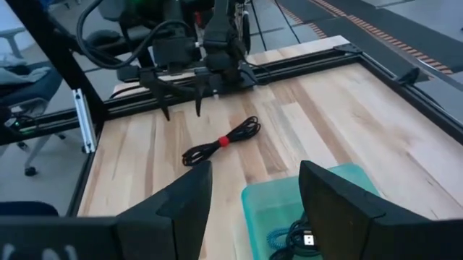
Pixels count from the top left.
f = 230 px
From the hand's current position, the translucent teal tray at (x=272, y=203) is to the right.
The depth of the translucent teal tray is thirty-nine centimetres.
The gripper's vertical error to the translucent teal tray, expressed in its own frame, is nineteen centimetres down.
